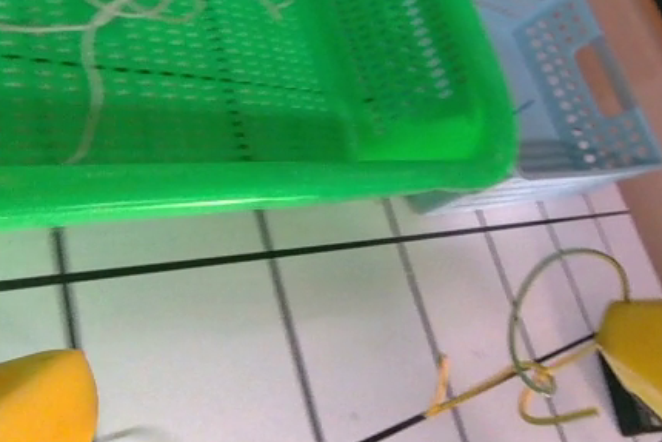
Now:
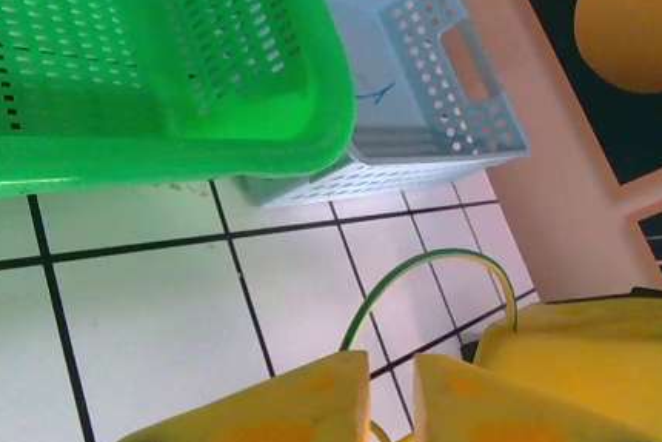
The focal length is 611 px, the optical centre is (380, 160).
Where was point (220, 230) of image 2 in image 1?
[391, 234]
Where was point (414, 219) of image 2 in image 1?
[552, 228]
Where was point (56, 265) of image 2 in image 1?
[275, 261]
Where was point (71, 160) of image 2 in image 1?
[332, 180]
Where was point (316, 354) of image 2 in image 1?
[472, 347]
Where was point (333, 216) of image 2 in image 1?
[482, 223]
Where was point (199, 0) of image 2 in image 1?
[374, 35]
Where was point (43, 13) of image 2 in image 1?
[256, 51]
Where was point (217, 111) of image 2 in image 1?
[391, 131]
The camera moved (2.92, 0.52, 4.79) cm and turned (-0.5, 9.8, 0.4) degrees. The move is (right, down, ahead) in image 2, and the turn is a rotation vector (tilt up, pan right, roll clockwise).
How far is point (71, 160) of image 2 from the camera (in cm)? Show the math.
In image 1: (332, 180)
Lens distortion: small
Corrected for the turn = (332, 180) rotated by (0.5, -9.8, -0.4) degrees = (225, 176)
Shift in x = 225 − 71 = 154 px
Pixels from centre = 225 − 380 = -155 px
Depth = (focal length × move right − pixels from centre × move ahead) ÷ shift = (611 × 2.92 − (-155) × 4.79) ÷ 154 = (1784.12 − (-742.45)) ÷ 154 = 2526.57 ÷ 154 = 16.4 cm
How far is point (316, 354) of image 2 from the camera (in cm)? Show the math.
In image 1: (472, 347)
Lens distortion: small
Corrected for the turn = (472, 347) rotated by (0.5, -9.8, -0.4) degrees = (368, 339)
Shift in x = 368 − 316 = 52 px
Pixels from centre = 368 − 380 = -12 px
Depth = (focal length × move right − pixels from centre × move ahead) ÷ shift = (611 × 2.92 − (-12) × 4.79) ÷ 52 = (1784.12 − (-57.48)) ÷ 52 = 1841.6 ÷ 52 = 35.4 cm
